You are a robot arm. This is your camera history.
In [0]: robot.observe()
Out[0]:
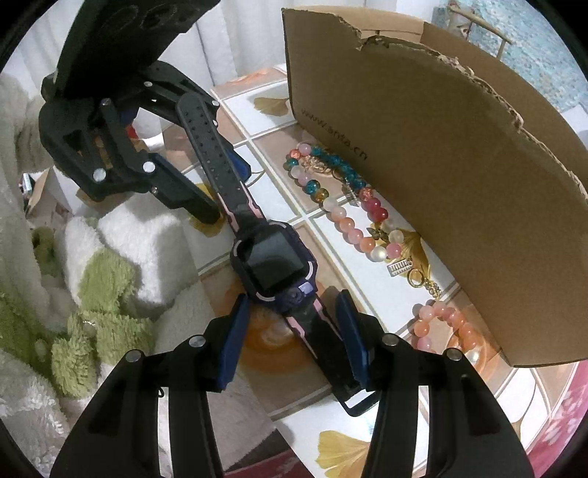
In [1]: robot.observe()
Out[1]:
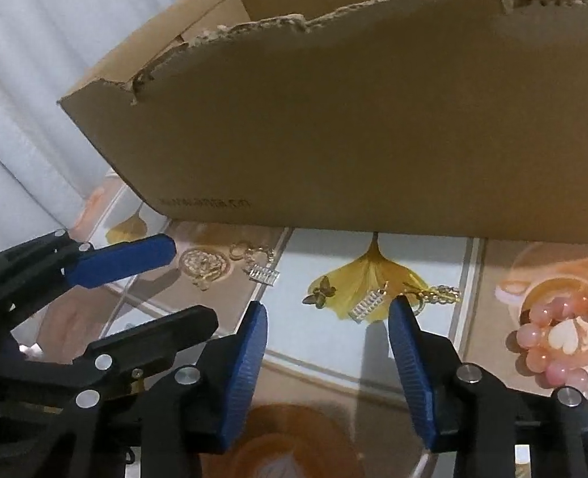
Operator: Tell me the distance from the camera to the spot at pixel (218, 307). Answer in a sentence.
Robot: From the viewpoint of this photo, the spot at pixel (218, 307) is 17.3 cm away.
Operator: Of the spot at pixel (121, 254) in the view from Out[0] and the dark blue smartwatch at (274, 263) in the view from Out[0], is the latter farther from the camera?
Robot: no
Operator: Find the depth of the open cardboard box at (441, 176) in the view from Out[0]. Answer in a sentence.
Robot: By my estimate, the open cardboard box at (441, 176) in the view from Out[0] is 9.6 cm from the camera.
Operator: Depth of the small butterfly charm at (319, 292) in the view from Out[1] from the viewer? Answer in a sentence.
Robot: The small butterfly charm at (319, 292) in the view from Out[1] sits 15.6 cm from the camera.
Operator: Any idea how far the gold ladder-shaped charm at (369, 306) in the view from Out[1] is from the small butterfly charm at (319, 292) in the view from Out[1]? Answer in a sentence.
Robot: As the crow flies, the gold ladder-shaped charm at (369, 306) in the view from Out[1] to the small butterfly charm at (319, 292) in the view from Out[1] is 2.4 cm.
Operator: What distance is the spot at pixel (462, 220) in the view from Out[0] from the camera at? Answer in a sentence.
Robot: The distance from the camera to the spot at pixel (462, 220) in the view from Out[0] is 9.8 cm.
